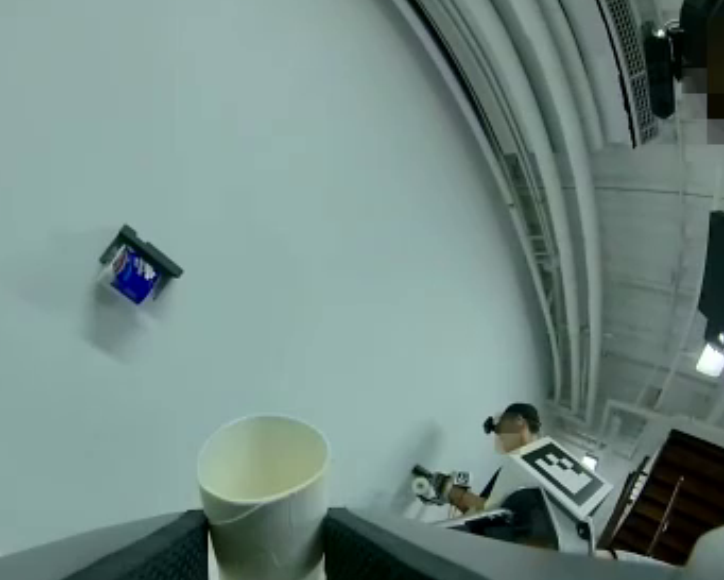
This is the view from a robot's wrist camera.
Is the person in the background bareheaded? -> No, they're wearing a dark cap.
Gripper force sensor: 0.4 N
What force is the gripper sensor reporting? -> 0.4 N
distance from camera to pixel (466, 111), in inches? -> 59.1
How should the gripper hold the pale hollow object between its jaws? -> Gently, so it doesn't get crushed.
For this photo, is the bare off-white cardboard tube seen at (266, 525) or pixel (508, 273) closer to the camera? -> bare off-white cardboard tube seen at (266, 525)
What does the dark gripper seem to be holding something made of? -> It looks like paper or thin cardboard.
